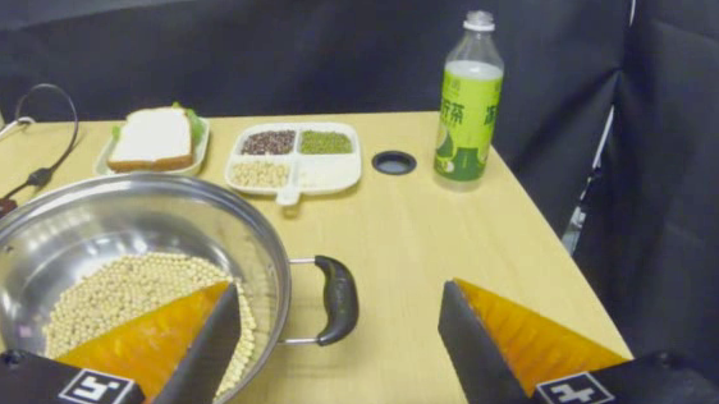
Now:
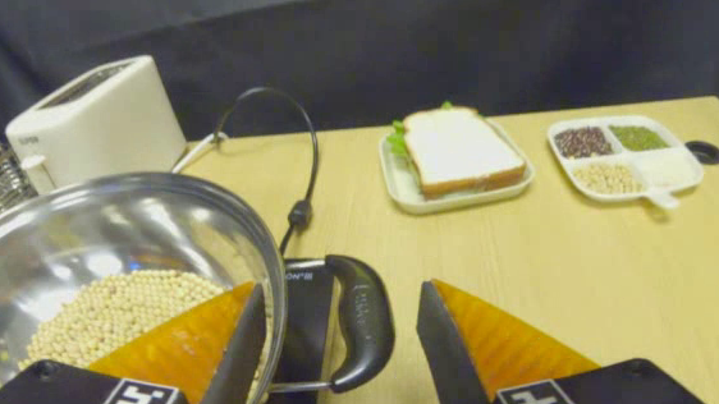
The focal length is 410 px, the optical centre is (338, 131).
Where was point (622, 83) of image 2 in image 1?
[387, 95]
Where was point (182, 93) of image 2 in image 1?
[9, 84]
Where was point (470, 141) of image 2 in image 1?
[167, 134]
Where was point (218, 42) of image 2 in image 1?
[37, 44]
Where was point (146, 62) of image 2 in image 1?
out of view
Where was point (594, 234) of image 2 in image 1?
hidden
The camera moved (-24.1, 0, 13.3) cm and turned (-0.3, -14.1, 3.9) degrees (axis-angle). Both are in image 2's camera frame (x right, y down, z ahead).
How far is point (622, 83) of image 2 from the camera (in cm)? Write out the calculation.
Same point in image 1: (387, 95)
Lens distortion: too large to triangulate
Depth ≈ 59.4 cm
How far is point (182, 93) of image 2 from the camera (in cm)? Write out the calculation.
Same point in image 1: (9, 84)
Lens distortion: too large to triangulate
Depth ≈ 67.5 cm
